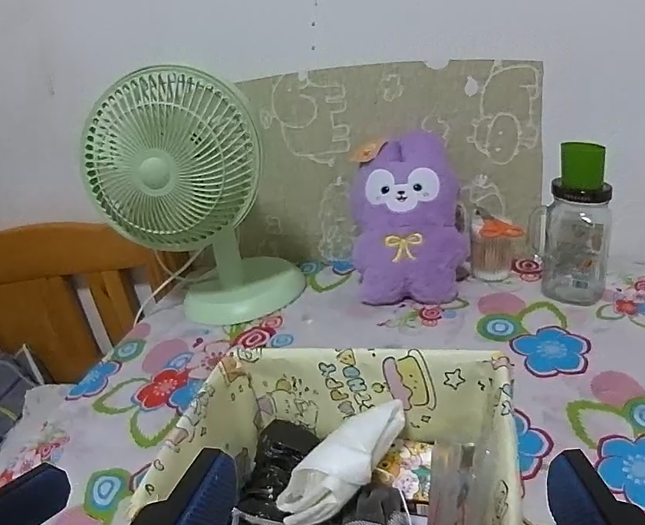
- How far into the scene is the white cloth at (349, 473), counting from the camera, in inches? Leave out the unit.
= 9.0
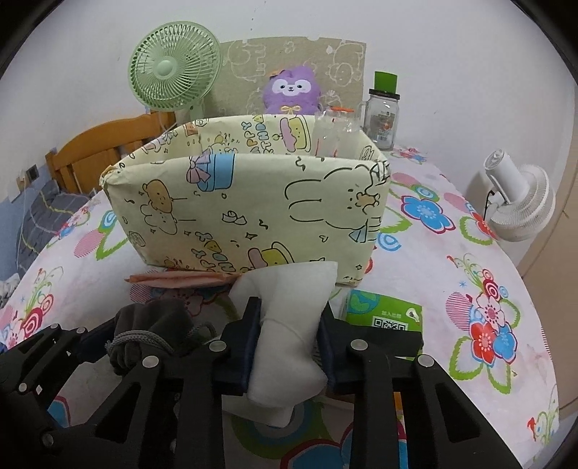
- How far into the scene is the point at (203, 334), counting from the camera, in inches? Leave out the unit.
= 4.8
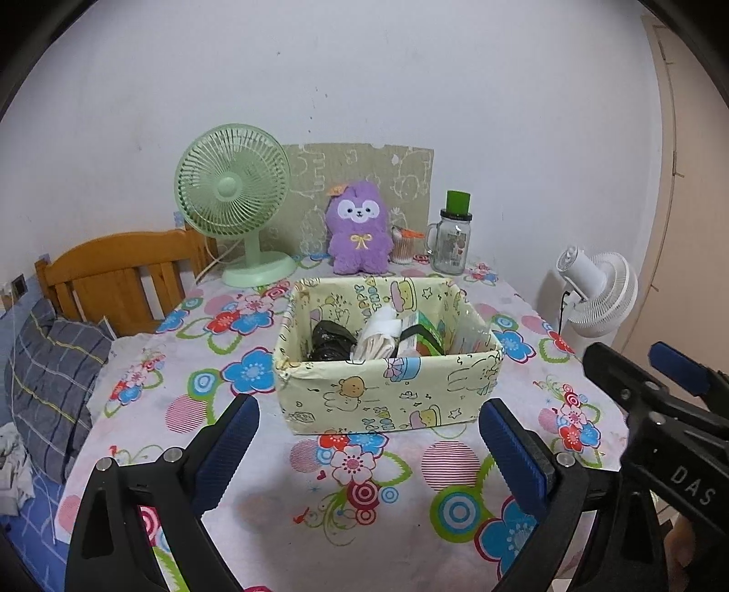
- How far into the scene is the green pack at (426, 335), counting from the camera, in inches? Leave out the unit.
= 10.7
